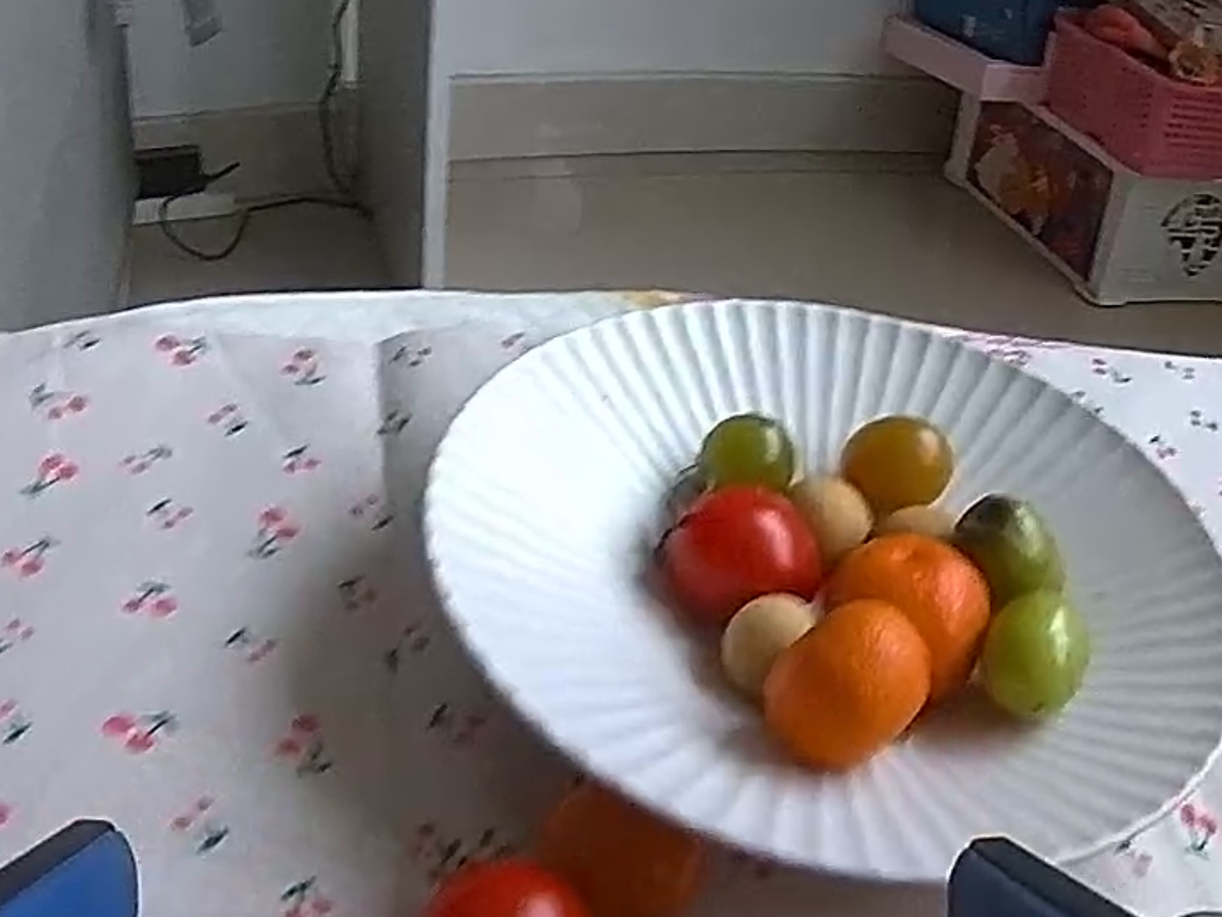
Of the small orange fruit at 851,687 and the cherry-print cloth at 113,563, nearest the camera position is the small orange fruit.
The distance between the lens and the white plate at 547,479 is 338 millimeters.
The small orange fruit at 851,687 is approximately 39 millimeters in width.
